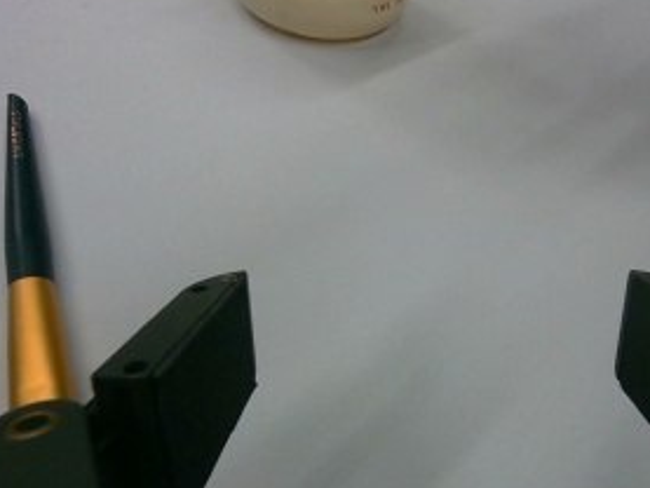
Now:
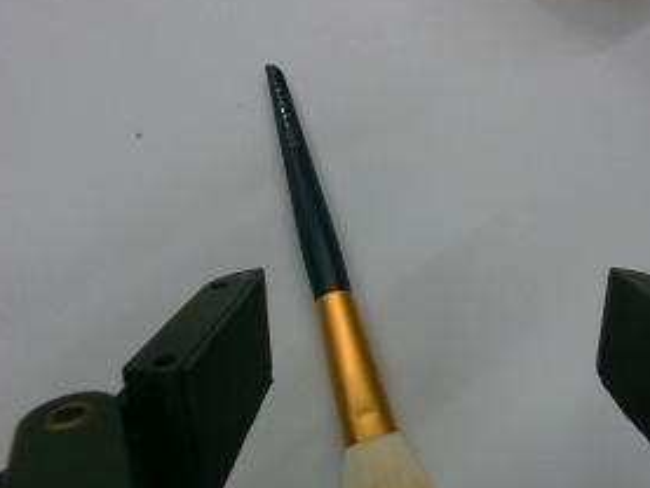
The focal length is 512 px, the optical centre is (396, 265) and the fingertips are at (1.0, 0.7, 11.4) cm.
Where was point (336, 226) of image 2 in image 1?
[56, 226]
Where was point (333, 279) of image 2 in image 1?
[28, 268]
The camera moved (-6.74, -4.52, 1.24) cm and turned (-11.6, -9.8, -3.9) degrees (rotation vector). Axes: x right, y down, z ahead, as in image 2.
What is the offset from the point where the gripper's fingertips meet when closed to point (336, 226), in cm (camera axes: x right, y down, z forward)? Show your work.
In image 1: (56, 226)
Lens distortion: small
Corrected for the turn = (56, 226) rotated by (11.6, 9.8, 3.9) degrees = (167, 108)
Parallax in x = 167 − 336 = -169 px
Pixels from centre = 167 − 396 = -229 px
Depth = (focal length × move right − pixels from centre × move ahead) ÷ parallax = (512 × (-6.74) − (-229) × 1.24) ÷ (-169) = (-3450.88 − (-283.96)) ÷ (-169) = -3166.92 ÷ (-169) = 18.7 cm
Right of the camera = (x − centre x) × depth ÷ focal length = (336 − 396) × 18.7 ÷ 512 = -2.2 cm
Down from the camera = (y − centre y) × depth ÷ focal length = (226 − 265) × 18.7 ÷ 512 = -1.4 cm
Offset = (right, down, depth) − fingertips = (-2.2, -1.4, 18.7) − (1.0, 0.7, 11.4) = (-3.2, -2.1, 7.3) cm
Between the fingers? no
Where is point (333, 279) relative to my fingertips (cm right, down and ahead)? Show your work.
In image 1: (28, 268)
Lens distortion: small
Corrected for the turn = (28, 268) rotated by (11.6, 9.8, 3.9) degrees = (145, 147)
Parallax in x = 145 − 333 = -188 px
Pixels from centre = 145 − 396 = -251 px
Depth = (focal length × move right − pixels from centre × move ahead) ÷ parallax = (512 × (-6.74) − (-251) × 1.24) ÷ (-188) = (-3450.88 − (-311.24)) ÷ (-188) = -3139.64 ÷ (-188) = 16.7 cm
Right of the camera = (x − centre x) × depth ÷ focal length = (333 − 396) × 16.7 ÷ 512 = -2.1 cm
Down from the camera = (y − centre y) × depth ÷ focal length = (279 − 265) × 16.7 ÷ 512 = 0.5 cm
Offset = (right, down, depth) − fingertips = (-2.1, 0.5, 16.7) − (1.0, 0.7, 11.4) = (-3.1, -0.2, 5.3) cm
Between the fingers? no
